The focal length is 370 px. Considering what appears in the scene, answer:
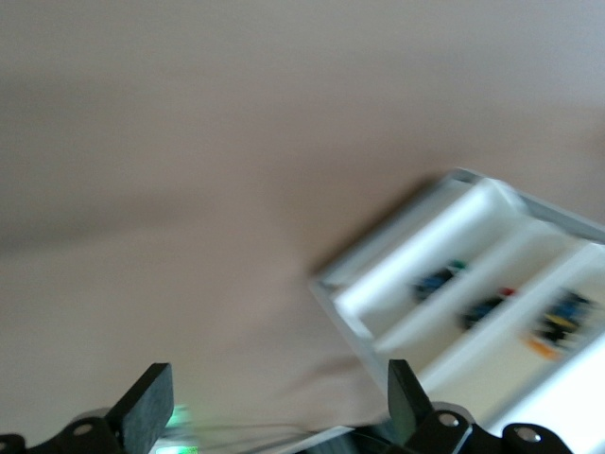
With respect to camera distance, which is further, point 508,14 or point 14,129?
point 508,14

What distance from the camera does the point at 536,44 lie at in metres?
0.50

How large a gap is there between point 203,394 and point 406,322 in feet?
1.16

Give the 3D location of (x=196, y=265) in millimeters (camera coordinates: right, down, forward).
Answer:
(-139, 43, 466)

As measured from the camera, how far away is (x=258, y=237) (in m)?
0.48

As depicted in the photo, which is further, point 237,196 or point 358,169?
point 358,169

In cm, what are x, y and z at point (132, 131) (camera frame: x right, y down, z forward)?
(-17.2, -9.9, 36.3)

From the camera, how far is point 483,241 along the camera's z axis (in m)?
0.51

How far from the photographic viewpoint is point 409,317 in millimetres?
446

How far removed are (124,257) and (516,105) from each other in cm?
58.0

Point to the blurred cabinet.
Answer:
(455, 273)

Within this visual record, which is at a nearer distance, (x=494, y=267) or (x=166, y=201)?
(x=166, y=201)

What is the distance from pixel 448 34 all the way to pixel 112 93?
0.39 meters

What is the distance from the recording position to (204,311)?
50.6 centimetres

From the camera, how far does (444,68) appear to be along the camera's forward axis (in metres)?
0.47

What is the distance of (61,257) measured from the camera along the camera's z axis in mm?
396

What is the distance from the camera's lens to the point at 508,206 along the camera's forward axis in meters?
0.46

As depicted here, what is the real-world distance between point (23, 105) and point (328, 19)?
30.1cm
